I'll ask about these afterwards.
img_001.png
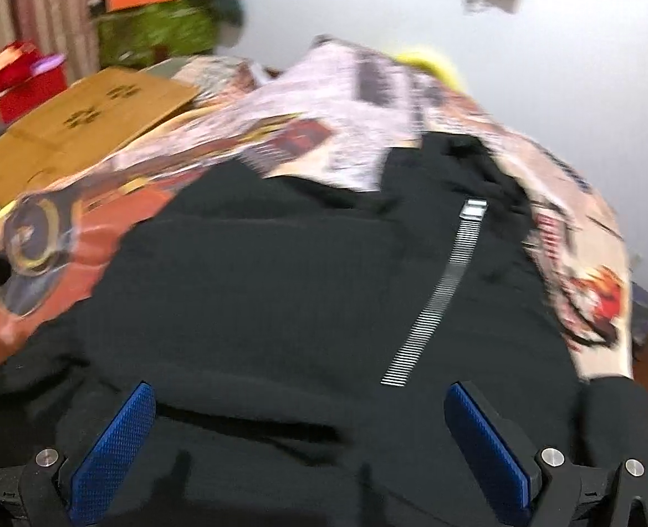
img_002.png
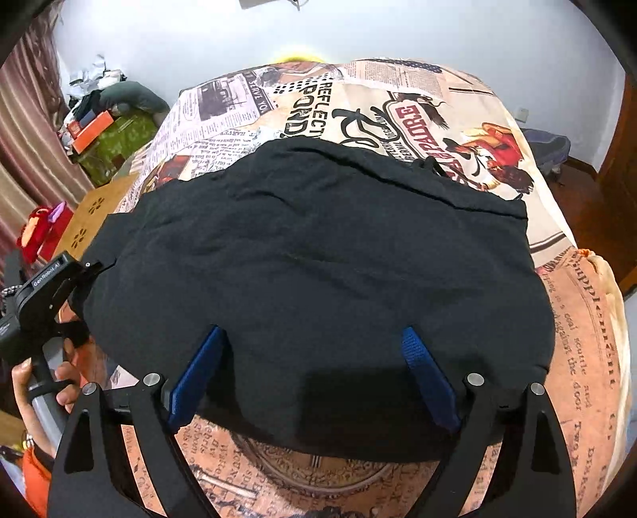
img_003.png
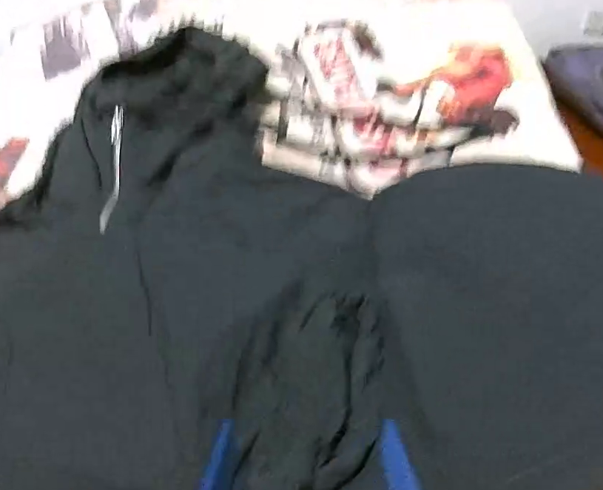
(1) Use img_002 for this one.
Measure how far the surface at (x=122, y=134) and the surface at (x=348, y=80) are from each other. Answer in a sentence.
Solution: Taking depth into account, the surface at (x=122, y=134) and the surface at (x=348, y=80) are 137.3 cm apart.
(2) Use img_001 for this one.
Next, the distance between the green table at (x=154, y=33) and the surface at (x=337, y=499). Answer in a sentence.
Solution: The green table at (x=154, y=33) and the surface at (x=337, y=499) are 154.1 cm apart.
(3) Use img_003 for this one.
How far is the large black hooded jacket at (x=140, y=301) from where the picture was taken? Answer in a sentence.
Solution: The large black hooded jacket at (x=140, y=301) lies at roughly 27.3 cm from the camera.
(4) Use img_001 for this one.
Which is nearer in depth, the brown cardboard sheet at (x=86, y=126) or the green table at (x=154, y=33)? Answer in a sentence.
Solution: Weighing the brown cardboard sheet at (x=86, y=126) against the green table at (x=154, y=33) for camera distance, the nearer is the brown cardboard sheet.
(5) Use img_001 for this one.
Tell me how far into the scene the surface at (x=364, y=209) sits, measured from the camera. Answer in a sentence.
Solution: The z-distance from the camera to the surface at (x=364, y=209) is 31.2 cm.
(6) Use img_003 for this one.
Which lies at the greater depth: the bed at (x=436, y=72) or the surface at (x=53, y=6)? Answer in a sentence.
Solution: Measured from the camera, the farther of the bed at (x=436, y=72) and the surface at (x=53, y=6) is the surface at (x=53, y=6).
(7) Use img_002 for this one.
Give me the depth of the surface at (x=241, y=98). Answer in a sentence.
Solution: The z-distance from the camera to the surface at (x=241, y=98) is 39.8 cm.
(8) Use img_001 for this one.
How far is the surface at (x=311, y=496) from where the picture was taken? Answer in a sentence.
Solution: The z-distance from the camera to the surface at (x=311, y=496) is 16.4 cm.
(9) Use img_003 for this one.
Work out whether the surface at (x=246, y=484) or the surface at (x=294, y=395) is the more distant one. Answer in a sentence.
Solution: Of the two, the surface at (x=246, y=484) and the surface at (x=294, y=395), the farther is the surface at (x=294, y=395).
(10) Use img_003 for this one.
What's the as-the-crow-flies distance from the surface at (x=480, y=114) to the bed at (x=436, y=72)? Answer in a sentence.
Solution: Measured in 3D, the distance from the surface at (x=480, y=114) to the bed at (x=436, y=72) is 8.3 cm.
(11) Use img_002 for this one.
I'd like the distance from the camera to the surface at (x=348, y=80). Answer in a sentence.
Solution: The surface at (x=348, y=80) has a depth from the camera of 34.5 cm.
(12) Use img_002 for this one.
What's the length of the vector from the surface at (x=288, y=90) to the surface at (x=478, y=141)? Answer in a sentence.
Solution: The distance separating the surface at (x=288, y=90) and the surface at (x=478, y=141) is roughly 36.2 cm.
